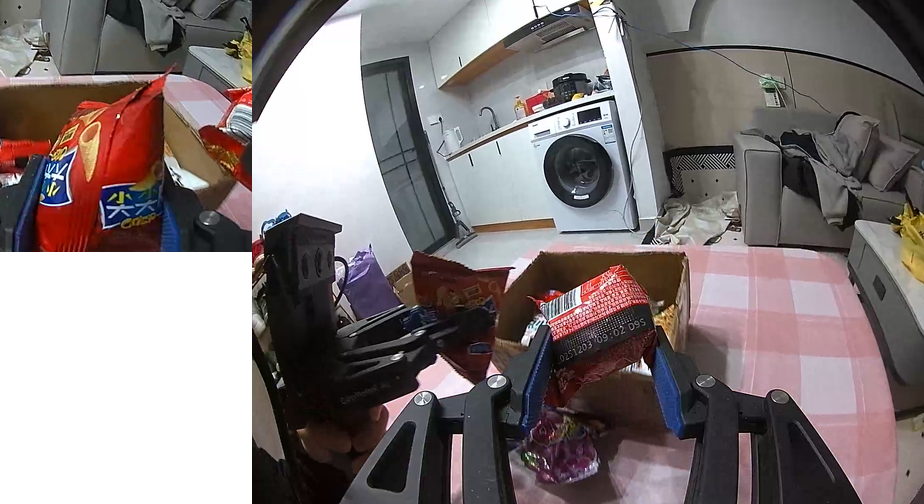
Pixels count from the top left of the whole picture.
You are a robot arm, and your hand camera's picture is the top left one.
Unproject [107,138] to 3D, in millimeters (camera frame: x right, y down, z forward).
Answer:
(-6, 4, 90)

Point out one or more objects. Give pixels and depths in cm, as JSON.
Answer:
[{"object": "cardboard box", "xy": [59, 104], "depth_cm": 39.7}, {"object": "red cone-snack bag", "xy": [105, 169], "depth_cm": 8.7}]

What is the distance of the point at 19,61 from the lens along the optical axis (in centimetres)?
210.3

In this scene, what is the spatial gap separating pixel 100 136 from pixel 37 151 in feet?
0.911

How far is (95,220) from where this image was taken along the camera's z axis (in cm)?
8.8

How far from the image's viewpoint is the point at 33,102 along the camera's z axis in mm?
378

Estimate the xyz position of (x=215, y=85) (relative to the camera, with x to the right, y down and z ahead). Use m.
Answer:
(0.468, -0.201, 1.428)

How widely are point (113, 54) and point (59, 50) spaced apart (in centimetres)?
39.8

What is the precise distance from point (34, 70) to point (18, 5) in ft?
2.984

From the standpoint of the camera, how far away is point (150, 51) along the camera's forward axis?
6.935 feet

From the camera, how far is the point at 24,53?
222.7 cm

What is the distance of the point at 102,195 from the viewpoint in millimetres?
87

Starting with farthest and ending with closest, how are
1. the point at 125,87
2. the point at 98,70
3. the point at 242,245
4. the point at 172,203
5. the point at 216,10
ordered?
the point at 216,10, the point at 98,70, the point at 125,87, the point at 172,203, the point at 242,245

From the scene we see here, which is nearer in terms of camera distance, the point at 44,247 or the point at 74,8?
the point at 44,247

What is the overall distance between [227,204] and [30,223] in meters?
0.454

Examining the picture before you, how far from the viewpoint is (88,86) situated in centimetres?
40.1

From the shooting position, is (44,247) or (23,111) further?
(23,111)

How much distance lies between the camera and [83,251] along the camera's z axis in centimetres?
8.9
